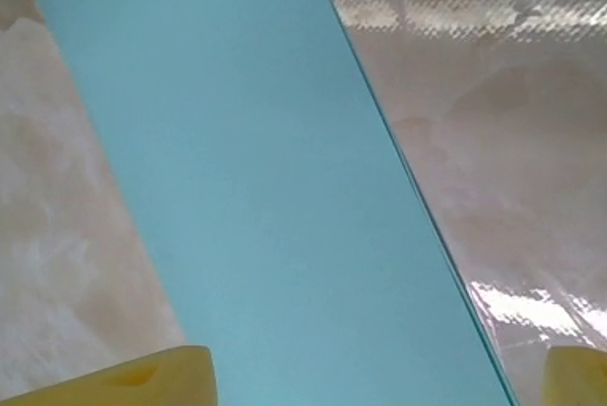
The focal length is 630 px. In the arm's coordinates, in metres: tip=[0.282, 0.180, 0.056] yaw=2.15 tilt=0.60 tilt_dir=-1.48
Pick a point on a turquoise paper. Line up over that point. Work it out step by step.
Turquoise paper: at (286, 226)
Going straight down, the gripper lands at: (496, 267)
Gap right in the picture ≈ -0.057 m
Gap up in the picture ≈ -0.001 m
Picture right, in the arm's axes = (cos(yaw), sin(yaw)) = (cos(2.15), sin(2.15)) = (-0.547, 0.837)
Picture up, in the arm's axes = (-sin(yaw), cos(yaw)) = (-0.837, -0.547)
Move = gap right × picture right + gap up × picture up = -0.057 × (-0.547, 0.837) + (-0.001) × (-0.837, -0.547) = (0.032, -0.047) m
Target = tip + move = (0.282, 0.180) + (0.032, -0.047) = (0.314, 0.133) m
Length of the move = √(0.032² + (-0.047)²) = 0.057 m
Lined up to begin with (within 0.02 m)? 0.057 ≥ 0.02, so no
